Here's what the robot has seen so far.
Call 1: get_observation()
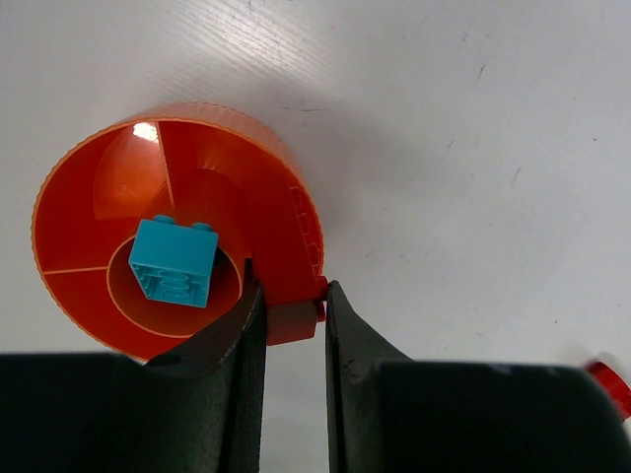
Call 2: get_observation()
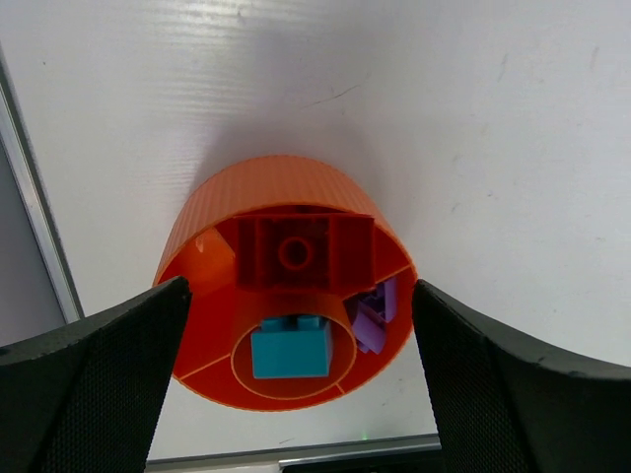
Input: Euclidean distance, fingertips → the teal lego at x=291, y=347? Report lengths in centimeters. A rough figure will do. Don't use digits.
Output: three centimetres
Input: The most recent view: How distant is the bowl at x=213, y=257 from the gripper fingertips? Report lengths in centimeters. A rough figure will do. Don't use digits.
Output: fourteen centimetres
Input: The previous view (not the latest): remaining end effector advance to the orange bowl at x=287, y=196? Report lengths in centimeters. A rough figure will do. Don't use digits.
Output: four centimetres
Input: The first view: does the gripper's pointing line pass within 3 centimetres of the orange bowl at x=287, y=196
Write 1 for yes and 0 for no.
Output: 1
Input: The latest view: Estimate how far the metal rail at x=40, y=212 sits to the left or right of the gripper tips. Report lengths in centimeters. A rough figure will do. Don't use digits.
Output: eighteen centimetres left
